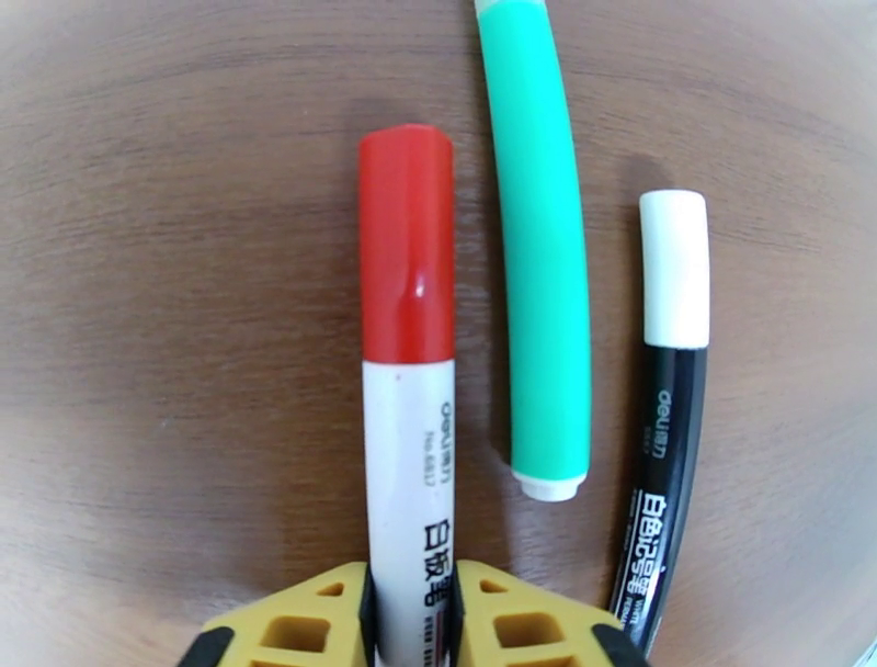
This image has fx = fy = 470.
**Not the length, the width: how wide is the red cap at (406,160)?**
1.4 cm

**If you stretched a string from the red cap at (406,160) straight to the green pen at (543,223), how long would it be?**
Around 2.5 cm.

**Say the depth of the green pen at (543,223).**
The green pen at (543,223) sits about 7.4 cm away.

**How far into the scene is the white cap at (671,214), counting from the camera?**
Roughly 7.6 cm.

